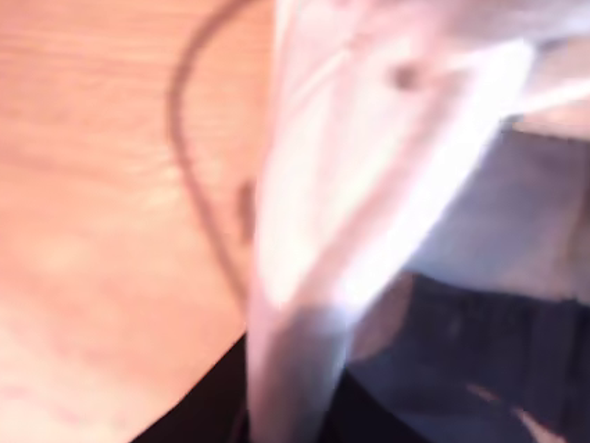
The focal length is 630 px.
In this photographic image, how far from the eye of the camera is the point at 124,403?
19.3 centimetres

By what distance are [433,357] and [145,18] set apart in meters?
0.11

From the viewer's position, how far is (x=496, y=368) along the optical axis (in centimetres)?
15.7

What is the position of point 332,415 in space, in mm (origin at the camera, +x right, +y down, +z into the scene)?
(5, 29, 94)

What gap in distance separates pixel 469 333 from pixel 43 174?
0.401 feet

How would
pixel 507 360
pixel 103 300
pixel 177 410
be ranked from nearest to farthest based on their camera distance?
pixel 177 410 < pixel 507 360 < pixel 103 300

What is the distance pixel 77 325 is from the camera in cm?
18.8

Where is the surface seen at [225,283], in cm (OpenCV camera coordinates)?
(-1.9, 1.8, 17.6)

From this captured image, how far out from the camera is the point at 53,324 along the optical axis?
0.19m

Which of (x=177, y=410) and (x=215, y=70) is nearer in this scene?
(x=177, y=410)

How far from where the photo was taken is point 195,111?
16.5 centimetres

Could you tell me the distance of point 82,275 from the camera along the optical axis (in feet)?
0.60

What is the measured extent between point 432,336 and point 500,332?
0.053 feet

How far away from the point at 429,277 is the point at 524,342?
0.03 metres

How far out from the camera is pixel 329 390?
0.10 m

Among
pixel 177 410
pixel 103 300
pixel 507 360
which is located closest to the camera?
pixel 177 410

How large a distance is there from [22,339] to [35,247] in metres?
0.03

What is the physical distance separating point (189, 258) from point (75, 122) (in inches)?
1.93

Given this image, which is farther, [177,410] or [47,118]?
[47,118]

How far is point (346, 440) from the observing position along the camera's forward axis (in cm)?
8.7

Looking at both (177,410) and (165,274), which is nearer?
(177,410)

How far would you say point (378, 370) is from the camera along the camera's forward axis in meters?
0.15

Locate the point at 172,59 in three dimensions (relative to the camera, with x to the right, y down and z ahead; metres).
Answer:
(-0.032, -0.042, 0.162)
